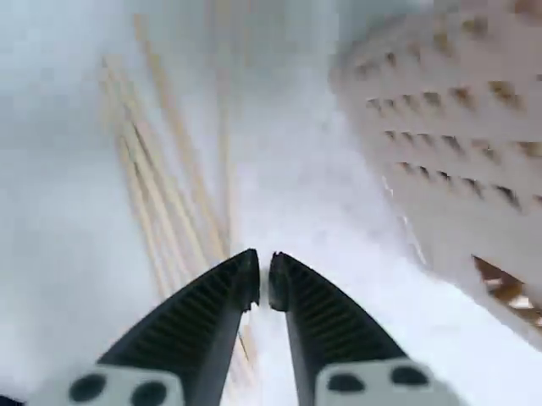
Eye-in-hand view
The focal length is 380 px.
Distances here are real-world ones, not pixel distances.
point x=74, y=125 → point x=20, y=88 length - 1.2 in
depth reading for point x=185, y=337 - 3.6 in
point x=144, y=102–point x=318, y=73 distance - 4.0 in
distance camera to point x=74, y=125 - 8.2 in
point x=192, y=216 camera distance - 9.0 in
Distance (point x=312, y=188, point x=185, y=337) - 6.3 in
